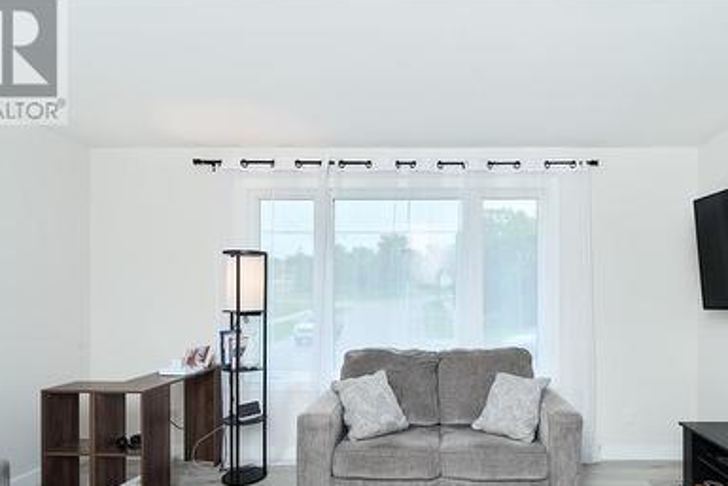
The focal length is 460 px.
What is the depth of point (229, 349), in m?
3.331
